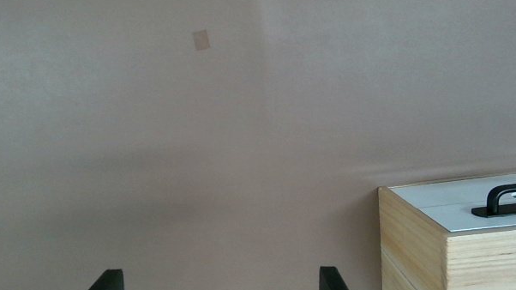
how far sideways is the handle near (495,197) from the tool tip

Right 34 centimetres.

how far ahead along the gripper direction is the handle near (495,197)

About 26 centimetres.

